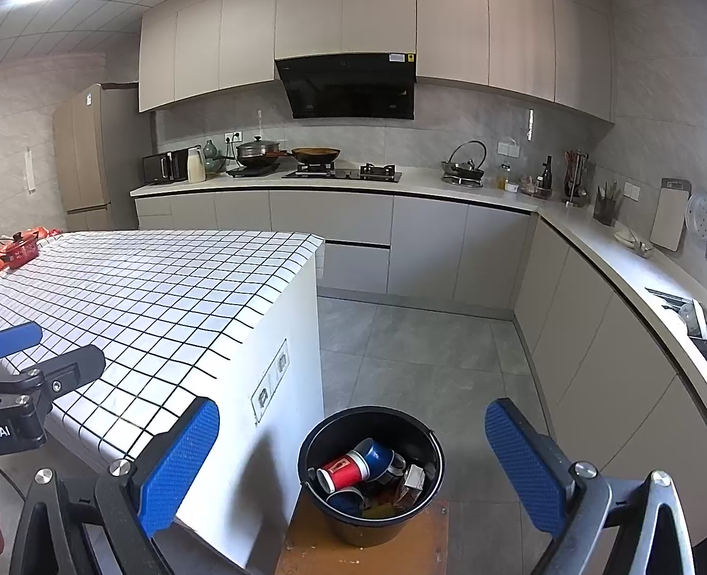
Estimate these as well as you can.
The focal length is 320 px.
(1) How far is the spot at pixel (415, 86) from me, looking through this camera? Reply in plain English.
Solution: Maybe 187.1 centimeters.
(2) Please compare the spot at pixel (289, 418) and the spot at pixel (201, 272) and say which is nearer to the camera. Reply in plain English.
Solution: The spot at pixel (201, 272) is nearer.
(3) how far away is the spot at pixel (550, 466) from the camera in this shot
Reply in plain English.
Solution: Depth: 6.6 centimeters.
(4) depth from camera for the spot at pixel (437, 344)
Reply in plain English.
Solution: Depth: 178.2 centimeters.
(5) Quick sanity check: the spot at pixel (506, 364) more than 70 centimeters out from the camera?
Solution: Yes.
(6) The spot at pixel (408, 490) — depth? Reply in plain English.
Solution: Around 48.3 centimeters.
